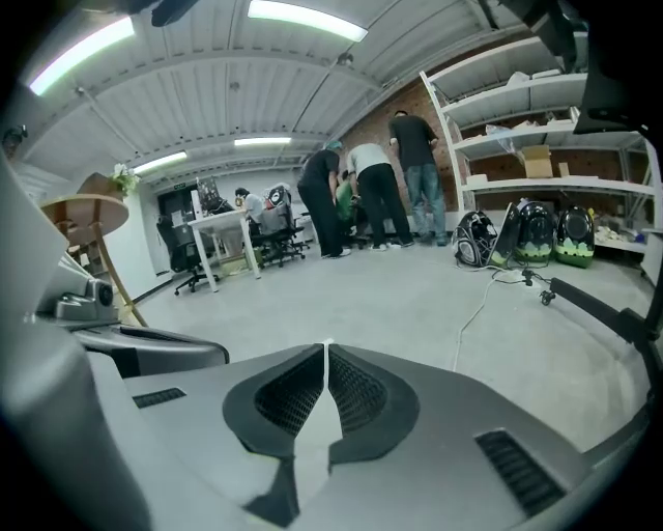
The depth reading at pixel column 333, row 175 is 1.70 metres.
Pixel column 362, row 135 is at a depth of 2.67 metres.
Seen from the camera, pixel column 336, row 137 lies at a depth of 3.21 metres.
